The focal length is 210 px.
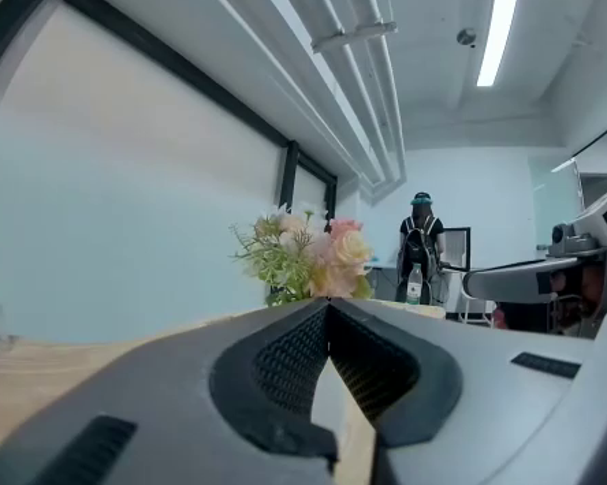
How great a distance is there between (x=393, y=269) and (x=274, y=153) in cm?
196.8

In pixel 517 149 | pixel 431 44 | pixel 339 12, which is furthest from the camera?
pixel 517 149

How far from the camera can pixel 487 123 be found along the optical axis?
2.022 metres

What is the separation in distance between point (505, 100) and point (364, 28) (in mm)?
3311

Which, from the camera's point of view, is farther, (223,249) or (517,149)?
(517,149)

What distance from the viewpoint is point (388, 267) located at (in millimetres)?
2508

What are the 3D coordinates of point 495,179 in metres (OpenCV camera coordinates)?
(2.642, -0.754, 2.040)

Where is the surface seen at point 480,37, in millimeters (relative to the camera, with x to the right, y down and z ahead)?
(1745, -1970, 946)

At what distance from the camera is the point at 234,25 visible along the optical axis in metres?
0.548

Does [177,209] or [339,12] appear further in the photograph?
[339,12]

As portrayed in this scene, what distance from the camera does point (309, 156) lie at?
169.5 centimetres

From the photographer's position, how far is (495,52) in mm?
856

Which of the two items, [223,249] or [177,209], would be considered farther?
[223,249]

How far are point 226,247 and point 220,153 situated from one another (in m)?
0.518

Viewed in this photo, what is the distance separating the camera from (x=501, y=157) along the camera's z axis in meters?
1.972

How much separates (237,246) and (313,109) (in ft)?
3.264

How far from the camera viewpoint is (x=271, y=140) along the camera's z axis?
1322mm

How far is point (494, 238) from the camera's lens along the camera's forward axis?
2.080m

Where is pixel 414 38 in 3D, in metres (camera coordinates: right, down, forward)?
(1.186, -2.191, 1.357)

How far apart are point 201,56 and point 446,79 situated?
9.713ft

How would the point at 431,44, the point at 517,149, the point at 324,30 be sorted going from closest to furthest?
the point at 324,30 → the point at 431,44 → the point at 517,149

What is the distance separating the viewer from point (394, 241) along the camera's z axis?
2.770 metres

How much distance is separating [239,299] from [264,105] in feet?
3.850
